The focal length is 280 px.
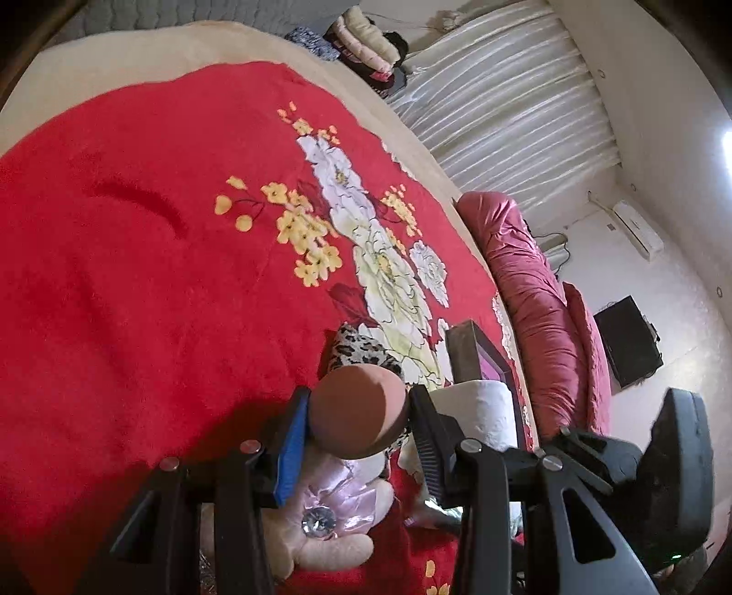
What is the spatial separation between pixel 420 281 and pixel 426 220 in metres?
0.203

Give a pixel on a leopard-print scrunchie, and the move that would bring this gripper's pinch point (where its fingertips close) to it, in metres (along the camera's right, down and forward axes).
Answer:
(361, 350), offset (-0.001, -0.015, 0.048)

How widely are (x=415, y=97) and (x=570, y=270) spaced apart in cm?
245.6

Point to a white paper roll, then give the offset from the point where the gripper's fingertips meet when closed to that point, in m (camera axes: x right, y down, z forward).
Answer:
[476,407], offset (0.091, 0.035, 0.074)

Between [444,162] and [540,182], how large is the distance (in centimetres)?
120.1

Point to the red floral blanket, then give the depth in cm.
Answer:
(137,274), 10.2 cm

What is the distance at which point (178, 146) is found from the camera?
138 mm

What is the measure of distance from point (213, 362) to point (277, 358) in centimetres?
3.9

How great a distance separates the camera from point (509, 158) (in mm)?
2329

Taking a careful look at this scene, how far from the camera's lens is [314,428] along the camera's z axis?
0.331ft

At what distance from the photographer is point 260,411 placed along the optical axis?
0.130 meters

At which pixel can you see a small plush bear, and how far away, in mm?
(330, 526), 100 mm

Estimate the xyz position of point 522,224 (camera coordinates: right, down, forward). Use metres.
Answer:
(0.715, -0.425, 1.064)

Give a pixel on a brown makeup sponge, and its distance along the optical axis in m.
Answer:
(359, 414), 0.101 m

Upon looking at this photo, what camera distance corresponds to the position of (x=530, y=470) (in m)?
0.066

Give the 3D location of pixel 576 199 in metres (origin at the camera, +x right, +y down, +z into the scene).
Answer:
(2.680, -1.509, 2.518)

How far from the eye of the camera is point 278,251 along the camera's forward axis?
0.613ft

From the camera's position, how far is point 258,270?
0.167 metres

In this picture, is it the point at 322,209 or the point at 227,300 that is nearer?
the point at 227,300

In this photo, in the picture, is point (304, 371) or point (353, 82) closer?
point (304, 371)

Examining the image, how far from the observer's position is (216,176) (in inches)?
6.31

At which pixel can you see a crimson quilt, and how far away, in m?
(530,293), 0.948 m
